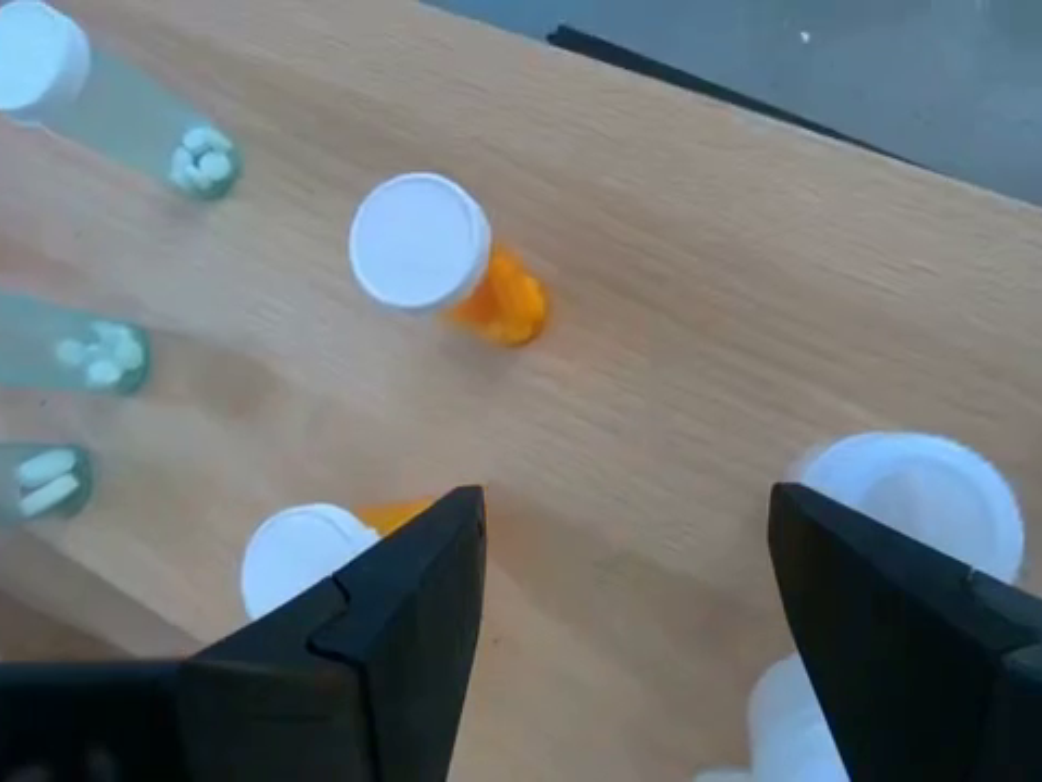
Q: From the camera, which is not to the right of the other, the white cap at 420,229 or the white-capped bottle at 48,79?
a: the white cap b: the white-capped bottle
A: b
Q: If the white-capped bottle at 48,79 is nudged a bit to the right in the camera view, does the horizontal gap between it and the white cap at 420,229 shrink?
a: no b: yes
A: b
